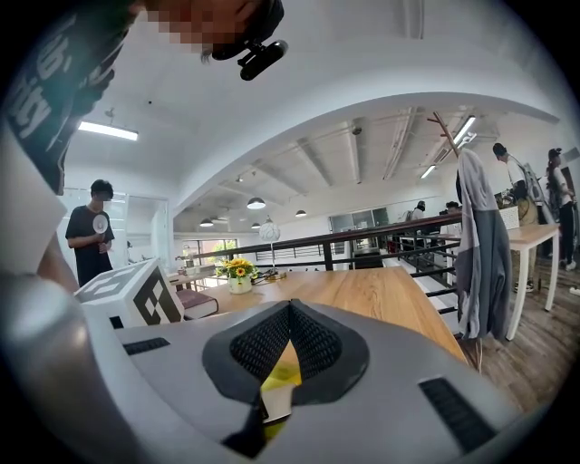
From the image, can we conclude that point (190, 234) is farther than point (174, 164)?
Yes

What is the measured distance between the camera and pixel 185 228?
487.3 cm

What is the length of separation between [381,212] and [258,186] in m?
5.402

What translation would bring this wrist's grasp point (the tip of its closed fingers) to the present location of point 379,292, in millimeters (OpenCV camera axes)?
(303, 145, 290)

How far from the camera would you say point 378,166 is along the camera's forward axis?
431.0cm

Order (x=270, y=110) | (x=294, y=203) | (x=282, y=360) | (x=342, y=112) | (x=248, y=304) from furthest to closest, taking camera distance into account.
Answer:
1. (x=294, y=203)
2. (x=270, y=110)
3. (x=342, y=112)
4. (x=248, y=304)
5. (x=282, y=360)

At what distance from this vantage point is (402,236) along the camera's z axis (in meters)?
2.785

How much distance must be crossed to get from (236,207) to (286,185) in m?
2.631

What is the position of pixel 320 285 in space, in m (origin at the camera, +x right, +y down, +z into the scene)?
(0.129, 0.235, 0.585)

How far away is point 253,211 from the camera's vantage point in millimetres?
7081

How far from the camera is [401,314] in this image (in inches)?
9.72

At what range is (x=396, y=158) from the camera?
11.181ft

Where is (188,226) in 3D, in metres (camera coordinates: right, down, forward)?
(-4.359, -0.316, 4.971)

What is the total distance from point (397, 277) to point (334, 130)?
3.747m

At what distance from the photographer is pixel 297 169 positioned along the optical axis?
178.47 inches

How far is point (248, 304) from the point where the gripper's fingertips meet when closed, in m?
0.457

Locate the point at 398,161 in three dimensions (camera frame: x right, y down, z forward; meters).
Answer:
(3.754, -2.530, 3.769)

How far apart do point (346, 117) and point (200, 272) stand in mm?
2256

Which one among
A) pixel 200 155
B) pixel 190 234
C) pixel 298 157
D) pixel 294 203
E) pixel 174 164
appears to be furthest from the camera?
pixel 294 203

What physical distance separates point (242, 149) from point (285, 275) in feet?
5.379

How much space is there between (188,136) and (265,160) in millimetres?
2185

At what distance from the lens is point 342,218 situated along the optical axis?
6.238 m

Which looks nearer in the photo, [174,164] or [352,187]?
[174,164]

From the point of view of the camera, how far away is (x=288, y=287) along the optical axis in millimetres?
630

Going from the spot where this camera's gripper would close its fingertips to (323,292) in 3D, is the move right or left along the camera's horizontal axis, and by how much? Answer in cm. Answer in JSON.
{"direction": "right", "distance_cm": 13.3}

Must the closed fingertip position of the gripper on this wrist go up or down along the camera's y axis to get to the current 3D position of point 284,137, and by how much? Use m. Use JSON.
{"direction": "up", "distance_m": 1.126}

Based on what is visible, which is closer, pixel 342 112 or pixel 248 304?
pixel 248 304
